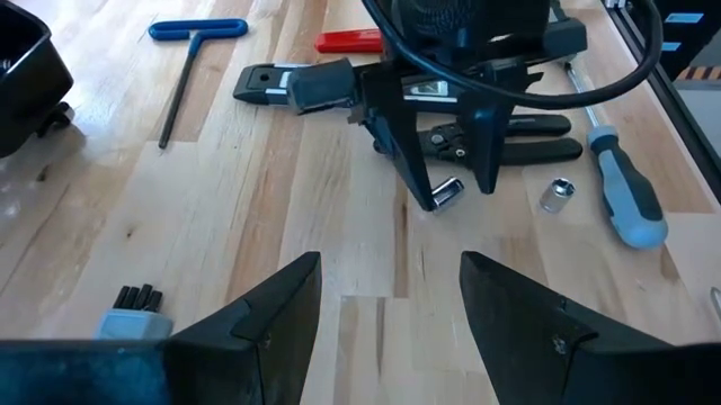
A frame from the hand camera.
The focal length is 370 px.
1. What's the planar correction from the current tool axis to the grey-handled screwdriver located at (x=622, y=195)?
Shift 16.6 cm to the right and 2.2 cm down.
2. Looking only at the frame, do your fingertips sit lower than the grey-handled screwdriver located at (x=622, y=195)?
Yes.
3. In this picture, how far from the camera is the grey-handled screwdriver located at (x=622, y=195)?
24.6 cm from the camera.
